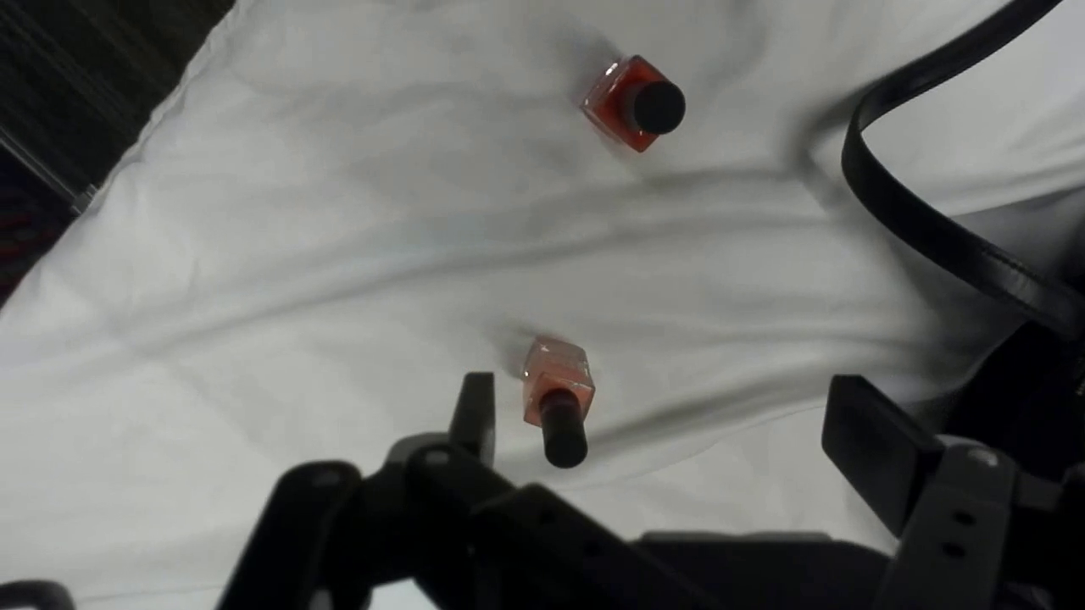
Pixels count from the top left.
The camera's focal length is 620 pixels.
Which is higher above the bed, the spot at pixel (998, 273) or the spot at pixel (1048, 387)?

The spot at pixel (998, 273).

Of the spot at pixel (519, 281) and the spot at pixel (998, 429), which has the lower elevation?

The spot at pixel (519, 281).

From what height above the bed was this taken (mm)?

Around 285mm.

